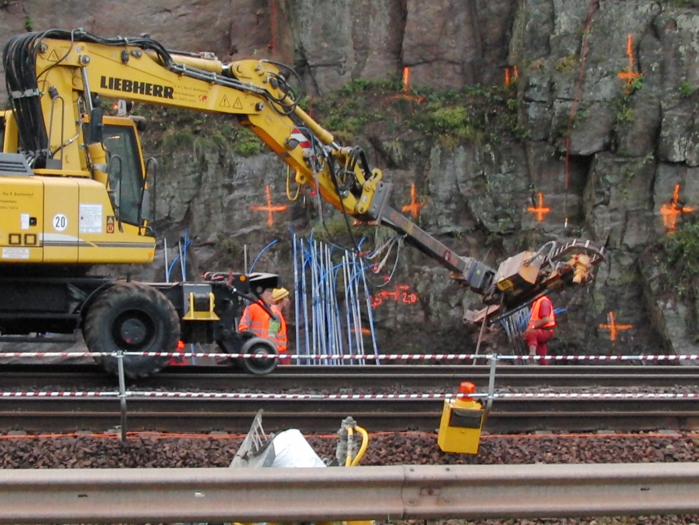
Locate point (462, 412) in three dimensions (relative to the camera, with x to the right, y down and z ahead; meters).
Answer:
(0.90, 1.20, 9.23)

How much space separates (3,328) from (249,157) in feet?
24.1

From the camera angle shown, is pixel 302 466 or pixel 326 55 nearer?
pixel 302 466

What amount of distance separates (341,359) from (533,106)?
22.4 ft

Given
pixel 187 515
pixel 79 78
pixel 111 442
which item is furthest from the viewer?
pixel 79 78

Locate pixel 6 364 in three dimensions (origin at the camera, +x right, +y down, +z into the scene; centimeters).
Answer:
(-417, 123, 1364)

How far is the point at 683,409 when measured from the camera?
37.1ft

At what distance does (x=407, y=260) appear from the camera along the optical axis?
18.9 m

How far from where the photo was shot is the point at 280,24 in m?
22.1

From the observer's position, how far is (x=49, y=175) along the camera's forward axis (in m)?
12.7

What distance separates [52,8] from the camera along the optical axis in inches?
868

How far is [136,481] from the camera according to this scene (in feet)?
19.5

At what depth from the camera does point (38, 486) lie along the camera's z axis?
5860 millimetres

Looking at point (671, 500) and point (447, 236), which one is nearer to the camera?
point (671, 500)

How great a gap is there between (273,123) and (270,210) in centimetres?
521

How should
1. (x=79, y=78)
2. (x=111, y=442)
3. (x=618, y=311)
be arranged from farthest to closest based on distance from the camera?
(x=618, y=311) → (x=79, y=78) → (x=111, y=442)

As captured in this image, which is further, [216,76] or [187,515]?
[216,76]

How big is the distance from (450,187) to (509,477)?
44.5 feet

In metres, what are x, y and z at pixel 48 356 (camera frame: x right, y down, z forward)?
(-3.26, 1.01, 12.17)

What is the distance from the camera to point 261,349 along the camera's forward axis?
13175 millimetres

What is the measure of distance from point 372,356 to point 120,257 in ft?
10.7

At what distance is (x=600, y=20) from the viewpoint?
64.3 feet

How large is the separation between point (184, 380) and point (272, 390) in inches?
43.6
